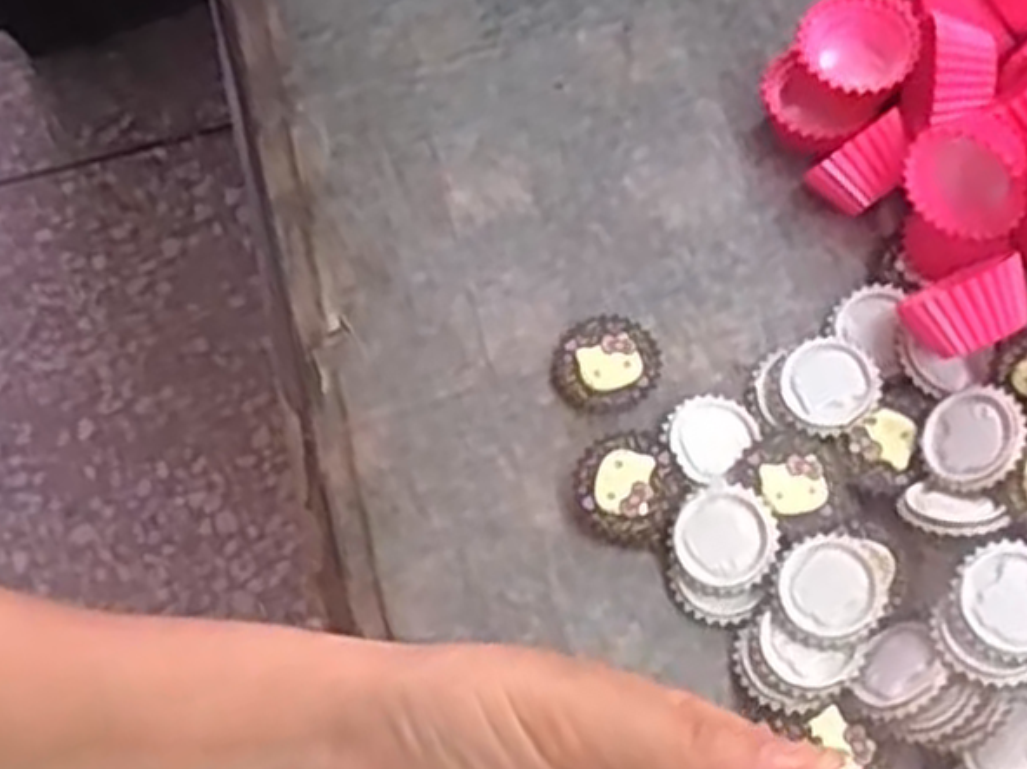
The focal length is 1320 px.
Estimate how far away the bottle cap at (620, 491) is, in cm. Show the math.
Endpoints: (633, 432), (633, 548)
Real span ~ 3.1 cm
Apparent span = 548 - 432 = 116 px
Distance from the camera = focal length * real span / apparent span = 1320 * 3.1 / 116 = 35.3 cm
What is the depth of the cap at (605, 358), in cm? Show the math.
Endpoints: (550, 364), (660, 364)
Real span ~ 3.1 cm
Apparent span = 660 - 550 = 110 px
Distance from the camera = focal length * real span / apparent span = 1320 * 3.1 / 110 = 37.2 cm
